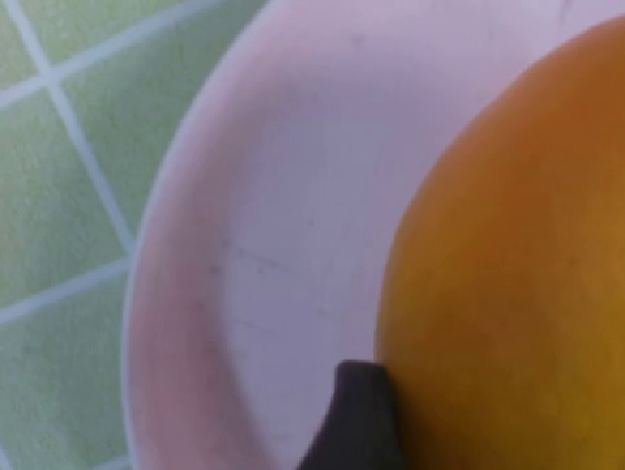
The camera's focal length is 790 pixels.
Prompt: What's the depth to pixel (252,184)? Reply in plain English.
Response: Around 160 mm.

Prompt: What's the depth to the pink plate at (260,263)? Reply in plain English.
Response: Around 163 mm.

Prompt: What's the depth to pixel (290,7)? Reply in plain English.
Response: Around 144 mm.

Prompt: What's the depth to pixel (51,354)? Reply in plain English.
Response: Around 174 mm.

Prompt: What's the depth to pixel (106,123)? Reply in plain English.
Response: Around 166 mm.

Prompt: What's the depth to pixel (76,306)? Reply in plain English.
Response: Around 172 mm.

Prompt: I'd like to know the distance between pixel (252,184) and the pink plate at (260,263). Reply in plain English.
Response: Approximately 16 mm.

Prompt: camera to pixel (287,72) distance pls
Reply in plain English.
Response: I'd say 150 mm.

